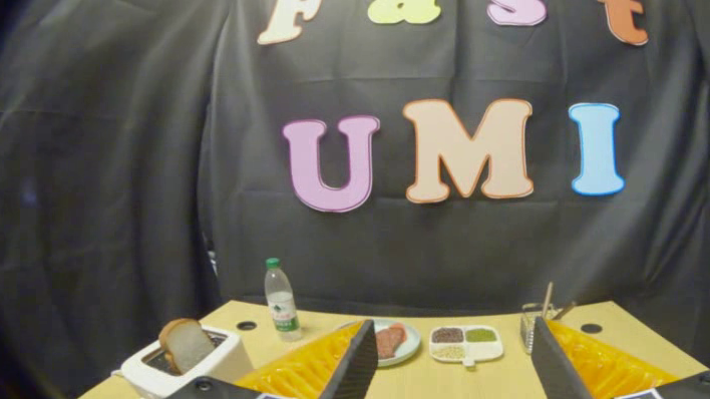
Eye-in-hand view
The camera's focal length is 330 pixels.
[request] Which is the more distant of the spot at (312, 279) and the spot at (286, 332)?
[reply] The spot at (312, 279) is farther.
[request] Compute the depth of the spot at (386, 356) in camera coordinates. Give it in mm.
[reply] Maybe 624 millimetres.
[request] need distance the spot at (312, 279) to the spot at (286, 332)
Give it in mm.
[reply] Looks like 311 millimetres.
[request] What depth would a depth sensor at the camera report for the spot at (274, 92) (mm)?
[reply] That's 1010 millimetres.
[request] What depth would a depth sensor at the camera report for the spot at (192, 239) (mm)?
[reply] It's roughly 1012 millimetres from the lens.
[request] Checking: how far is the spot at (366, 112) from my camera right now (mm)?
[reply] Close to 929 millimetres.
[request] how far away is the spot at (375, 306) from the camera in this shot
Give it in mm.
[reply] 981 millimetres, roughly.
